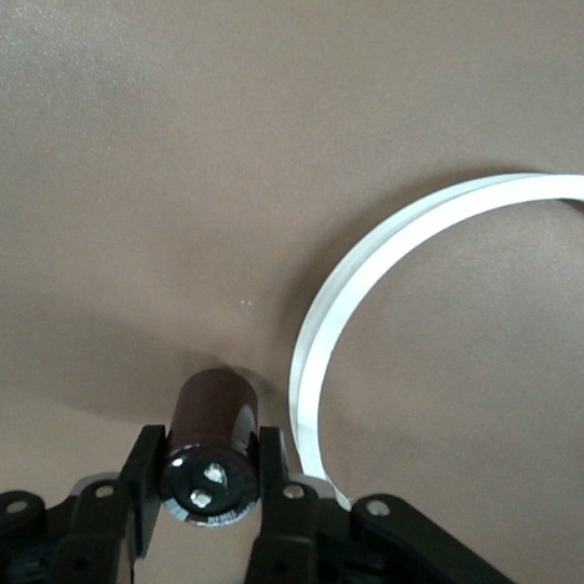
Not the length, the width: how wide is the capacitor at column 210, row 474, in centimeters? 2.7 cm
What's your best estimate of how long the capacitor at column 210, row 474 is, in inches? 2.1 in
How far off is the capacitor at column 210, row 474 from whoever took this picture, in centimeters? 13.7 cm
